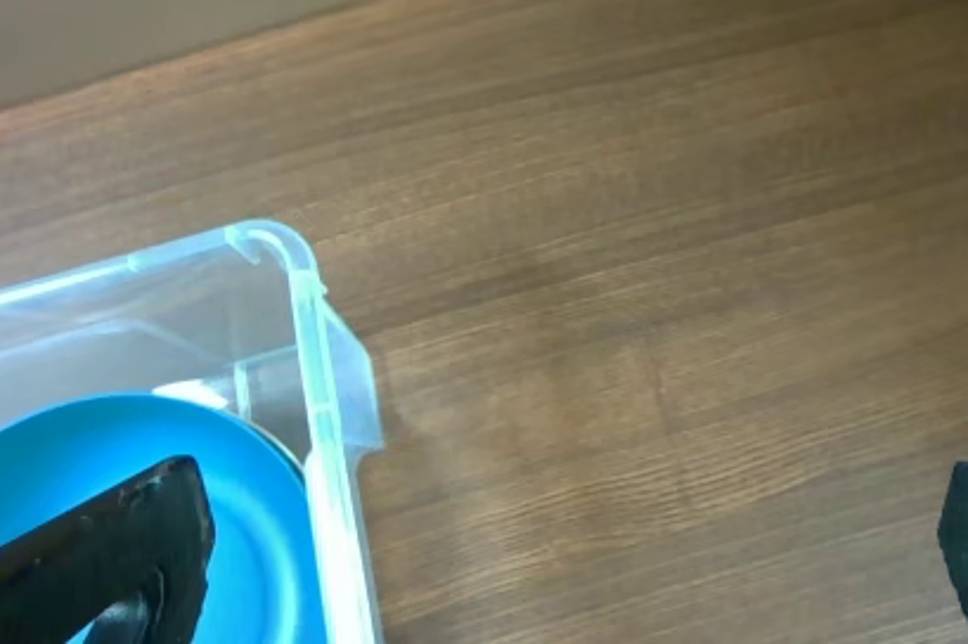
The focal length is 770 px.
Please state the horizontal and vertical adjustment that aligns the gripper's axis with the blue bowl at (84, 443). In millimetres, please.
248 mm left / 182 mm down
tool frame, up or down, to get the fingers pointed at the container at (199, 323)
down
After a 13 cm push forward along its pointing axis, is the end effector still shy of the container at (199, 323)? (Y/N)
Y
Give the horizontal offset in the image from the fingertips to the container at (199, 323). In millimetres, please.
194 mm left
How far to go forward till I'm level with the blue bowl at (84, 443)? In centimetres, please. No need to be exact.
approx. 21 cm
